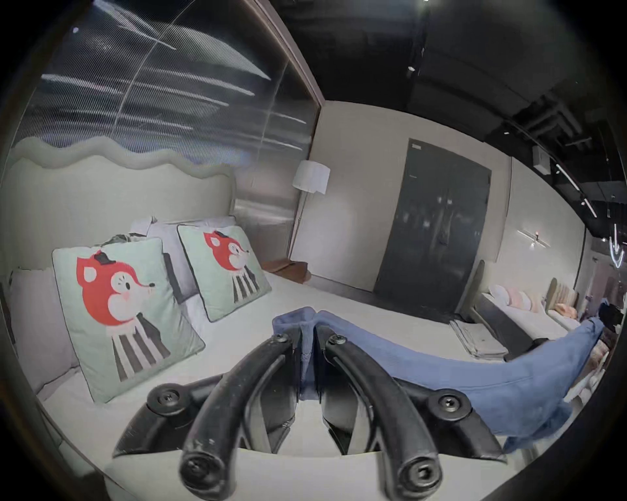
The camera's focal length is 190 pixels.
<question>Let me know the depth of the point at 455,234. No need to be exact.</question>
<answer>Around 2.1 m</answer>
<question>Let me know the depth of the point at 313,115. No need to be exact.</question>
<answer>Around 2.3 m</answer>
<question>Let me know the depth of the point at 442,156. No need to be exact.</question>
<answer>Around 2.0 m</answer>
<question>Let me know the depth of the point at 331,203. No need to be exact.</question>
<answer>Around 2.6 m</answer>
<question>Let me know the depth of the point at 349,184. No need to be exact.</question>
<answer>Around 2.5 m</answer>
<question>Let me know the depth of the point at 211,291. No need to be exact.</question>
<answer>Around 0.6 m</answer>
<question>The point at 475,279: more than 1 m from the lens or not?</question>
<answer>Yes</answer>
